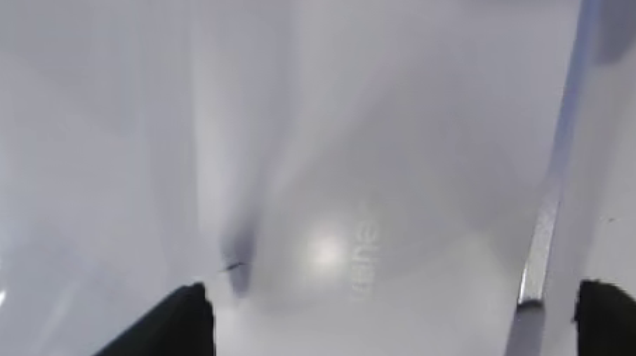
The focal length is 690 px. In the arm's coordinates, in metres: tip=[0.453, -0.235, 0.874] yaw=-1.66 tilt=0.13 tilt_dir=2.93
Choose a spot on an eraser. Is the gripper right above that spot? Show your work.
Eraser: at (396, 153)
Where the gripper would land: (392, 274)
Error right in the picture ≈ 0.001 m
Error up in the picture ≈ 0.026 m
Picture right, in the arm's axes = (cos(yaw), sin(yaw)) = (cos(-1.66), sin(-1.66)) = (-0.089, -0.996)
Picture up, in the arm's axes = (-sin(yaw), cos(yaw)) = (0.996, -0.089)
Move = error right × picture right + error up × picture up = 0.001 × (-0.089, -0.996) + 0.026 × (0.996, -0.089) = (0.026, -0.003) m
New position = tip + move = (0.453, -0.235) + (0.026, -0.003) = (0.479, -0.238) m
Distance to move = √(0.026² + (-0.003)²) = 0.026 m
Lined up (within 0.02 m)? 0.026 ≥ 0.02, so no
